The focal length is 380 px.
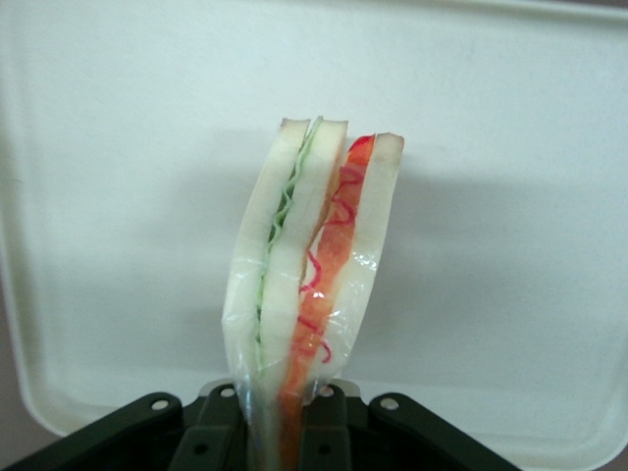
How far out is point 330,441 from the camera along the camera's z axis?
0.089 m

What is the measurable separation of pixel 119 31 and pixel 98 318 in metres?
0.155

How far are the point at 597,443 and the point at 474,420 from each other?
0.082 metres

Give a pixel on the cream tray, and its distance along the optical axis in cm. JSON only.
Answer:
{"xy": [118, 196], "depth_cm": 20.2}

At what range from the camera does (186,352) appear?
231 mm

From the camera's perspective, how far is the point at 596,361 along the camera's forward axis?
0.229 m

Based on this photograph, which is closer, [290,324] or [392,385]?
[290,324]

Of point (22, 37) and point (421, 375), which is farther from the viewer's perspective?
point (421, 375)

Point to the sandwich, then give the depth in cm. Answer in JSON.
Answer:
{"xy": [309, 266], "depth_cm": 11.7}

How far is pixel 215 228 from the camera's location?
20.6 centimetres

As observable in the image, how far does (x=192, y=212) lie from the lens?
20.4cm

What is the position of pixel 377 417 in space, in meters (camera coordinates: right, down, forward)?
(0.017, 0.049, 0.106)

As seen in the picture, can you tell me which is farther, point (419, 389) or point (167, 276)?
point (419, 389)

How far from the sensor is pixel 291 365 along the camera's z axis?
0.109 meters

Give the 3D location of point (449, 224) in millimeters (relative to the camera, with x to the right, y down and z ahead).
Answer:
(71, -9, 203)

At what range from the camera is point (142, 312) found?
0.730 ft

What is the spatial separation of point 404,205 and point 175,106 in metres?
0.127

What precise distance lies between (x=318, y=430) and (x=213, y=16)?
0.583 ft

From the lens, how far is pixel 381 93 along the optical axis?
184 mm
